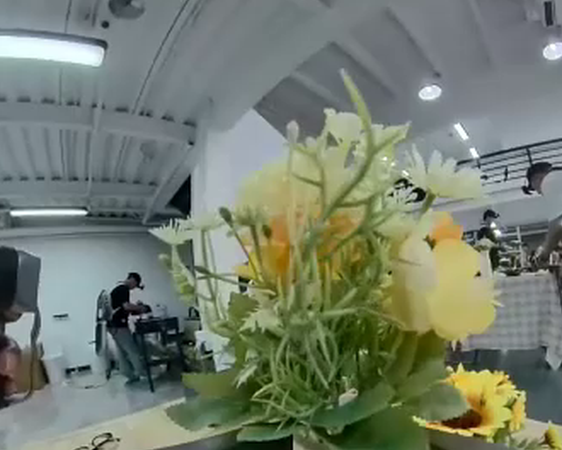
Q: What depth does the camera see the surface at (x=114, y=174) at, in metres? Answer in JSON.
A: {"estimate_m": 3.598}
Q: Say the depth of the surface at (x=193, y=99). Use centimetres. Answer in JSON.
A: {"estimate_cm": 250.8}
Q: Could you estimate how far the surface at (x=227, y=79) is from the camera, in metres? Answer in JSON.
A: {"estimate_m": 2.297}
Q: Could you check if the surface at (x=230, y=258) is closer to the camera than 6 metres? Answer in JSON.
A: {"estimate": true}
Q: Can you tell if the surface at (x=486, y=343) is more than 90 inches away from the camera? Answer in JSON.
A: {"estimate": false}
